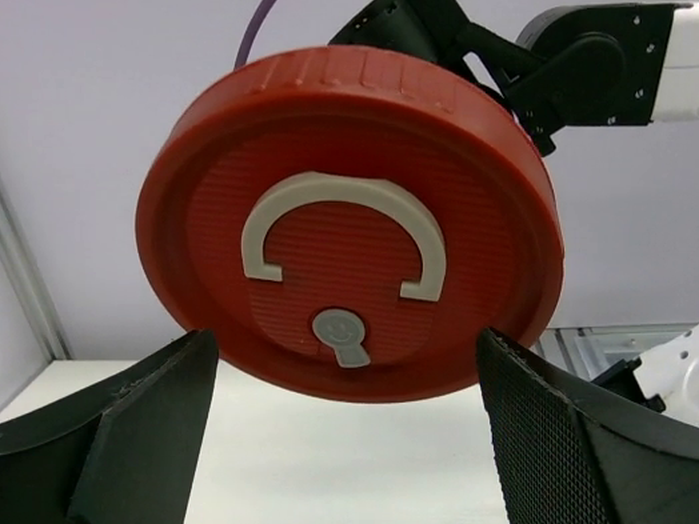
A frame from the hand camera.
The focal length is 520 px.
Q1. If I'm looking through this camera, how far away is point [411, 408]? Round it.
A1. approx. 61 cm

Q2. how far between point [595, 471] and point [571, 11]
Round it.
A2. approx. 25 cm

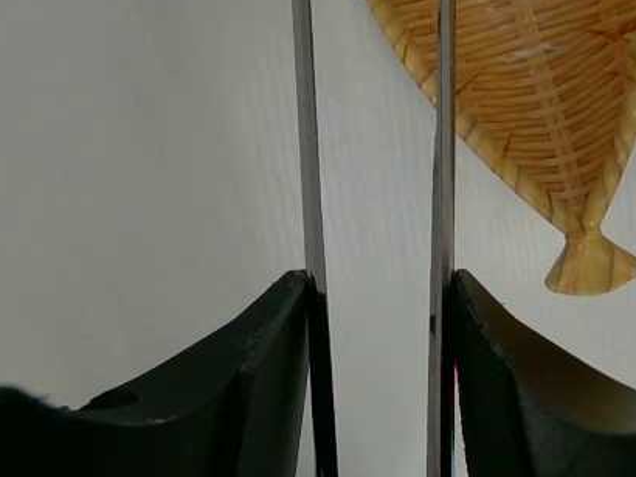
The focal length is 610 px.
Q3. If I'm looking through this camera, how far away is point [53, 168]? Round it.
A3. approx. 32 cm

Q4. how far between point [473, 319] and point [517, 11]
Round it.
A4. approx. 15 cm

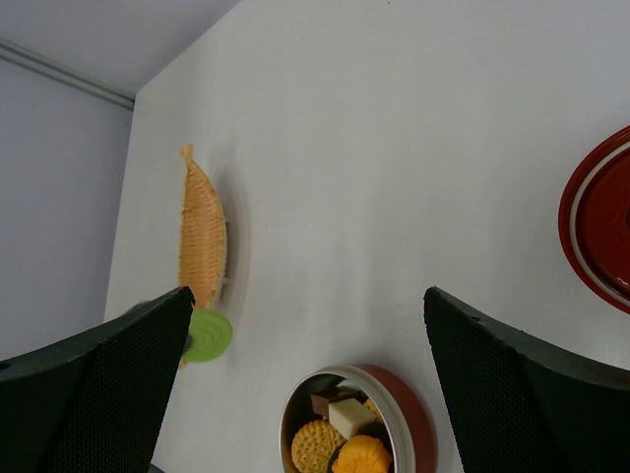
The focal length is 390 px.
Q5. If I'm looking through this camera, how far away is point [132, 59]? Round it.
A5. approx. 79 cm

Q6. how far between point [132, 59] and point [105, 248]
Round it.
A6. approx. 41 cm

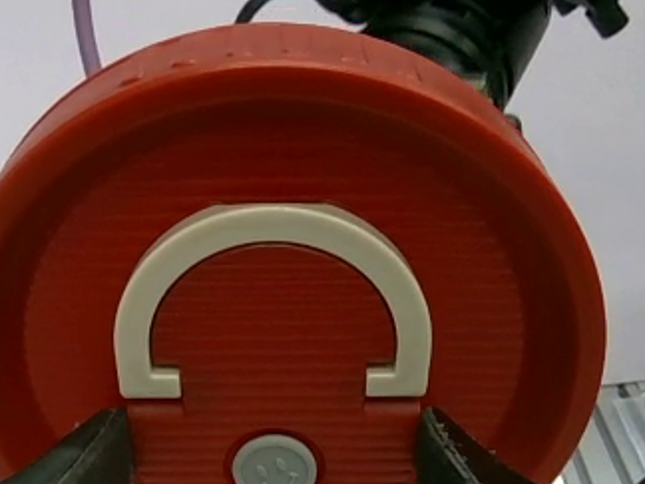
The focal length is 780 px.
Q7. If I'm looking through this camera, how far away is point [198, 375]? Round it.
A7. approx. 13 cm

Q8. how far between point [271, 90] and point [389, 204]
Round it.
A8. approx. 3 cm

